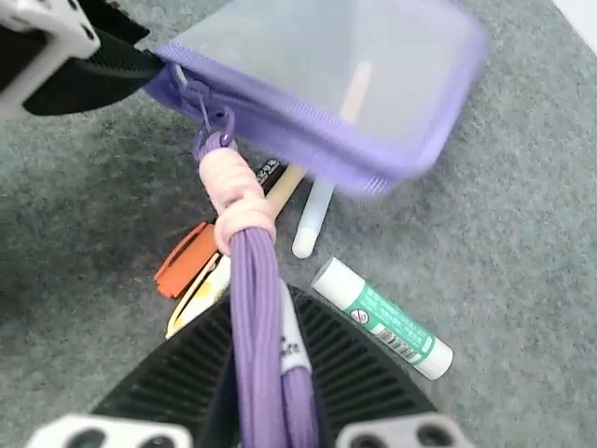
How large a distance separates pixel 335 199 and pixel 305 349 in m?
0.16

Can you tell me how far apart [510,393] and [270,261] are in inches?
7.97

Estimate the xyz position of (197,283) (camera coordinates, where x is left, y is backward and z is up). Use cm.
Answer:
(5.4, -20.5, -2.9)

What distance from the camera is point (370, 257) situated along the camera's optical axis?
0.25 m

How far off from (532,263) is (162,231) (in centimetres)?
23.8

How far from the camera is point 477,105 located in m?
0.33

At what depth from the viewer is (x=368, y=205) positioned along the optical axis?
0.850 ft

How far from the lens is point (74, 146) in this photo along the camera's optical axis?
217 millimetres

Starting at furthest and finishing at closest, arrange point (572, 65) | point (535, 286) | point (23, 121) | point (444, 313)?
point (572, 65) → point (535, 286) → point (444, 313) → point (23, 121)

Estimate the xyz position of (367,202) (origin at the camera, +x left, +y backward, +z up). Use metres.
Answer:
(-0.037, -0.260, 0.014)

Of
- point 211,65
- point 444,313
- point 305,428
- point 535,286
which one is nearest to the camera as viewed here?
point 305,428

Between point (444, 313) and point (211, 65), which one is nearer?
point (211, 65)

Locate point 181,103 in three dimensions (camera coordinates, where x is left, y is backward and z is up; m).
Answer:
(0.056, -0.186, 0.054)

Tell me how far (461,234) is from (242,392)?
21.6 centimetres

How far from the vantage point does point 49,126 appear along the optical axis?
217 millimetres

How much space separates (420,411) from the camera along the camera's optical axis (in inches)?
3.24

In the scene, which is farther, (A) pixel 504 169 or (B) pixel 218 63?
(A) pixel 504 169

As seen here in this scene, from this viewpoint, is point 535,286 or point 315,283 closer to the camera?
point 315,283

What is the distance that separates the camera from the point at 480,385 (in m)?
0.24

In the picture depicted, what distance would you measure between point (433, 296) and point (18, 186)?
228mm

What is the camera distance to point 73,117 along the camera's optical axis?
0.22 metres

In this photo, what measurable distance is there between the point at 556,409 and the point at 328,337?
22.1cm

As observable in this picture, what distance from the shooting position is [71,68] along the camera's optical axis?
0.12 m
